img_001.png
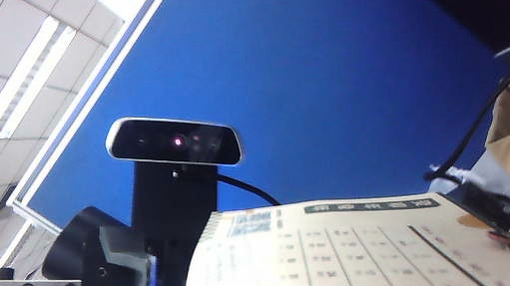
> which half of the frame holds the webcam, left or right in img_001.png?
left
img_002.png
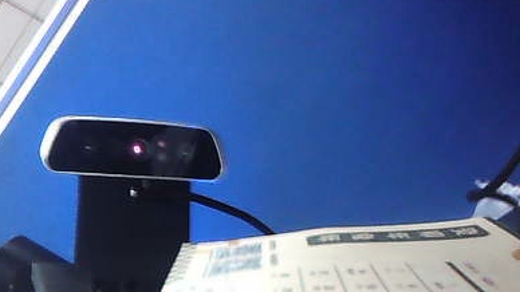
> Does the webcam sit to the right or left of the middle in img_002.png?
left
